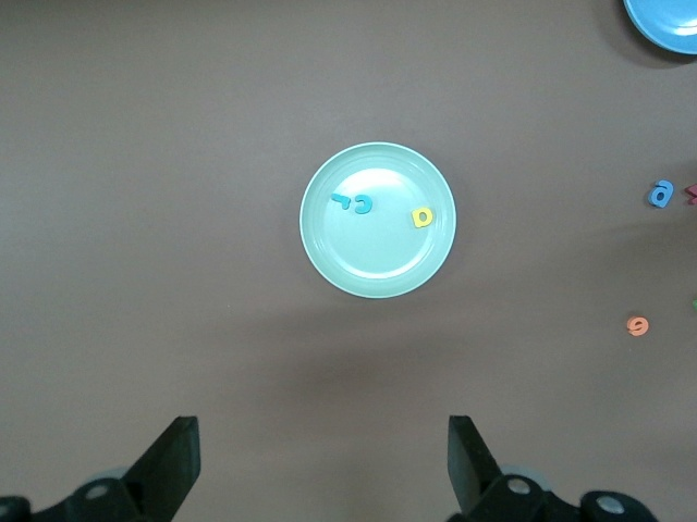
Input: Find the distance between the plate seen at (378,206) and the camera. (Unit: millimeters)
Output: Roughly 549 mm from the viewpoint.
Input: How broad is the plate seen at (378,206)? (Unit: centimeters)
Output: About 19.7 cm across.
